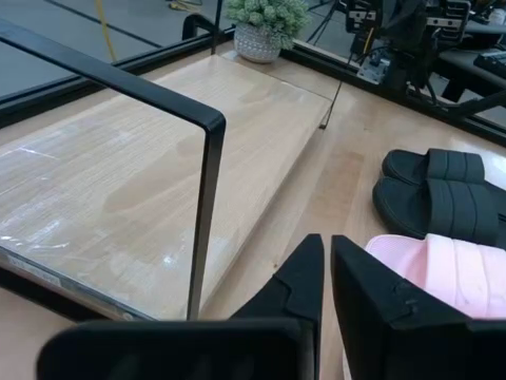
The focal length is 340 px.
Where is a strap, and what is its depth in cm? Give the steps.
Location: (454, 165)
Edges: (428, 162), (483, 169)
Size in pixels = √((483 − 428)² + (169 − 162)²) = 55 px
Real size ≈ 6.6 cm
Depth = focal length × real size ÷ size in pixels = 340 × 6.6 ÷ 55 = 40.8 cm
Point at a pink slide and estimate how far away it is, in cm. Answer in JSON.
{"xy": [459, 269], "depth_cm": 27.7}
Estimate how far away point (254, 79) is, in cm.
48.0
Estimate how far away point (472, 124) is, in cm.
69.9
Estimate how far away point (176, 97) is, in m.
0.10
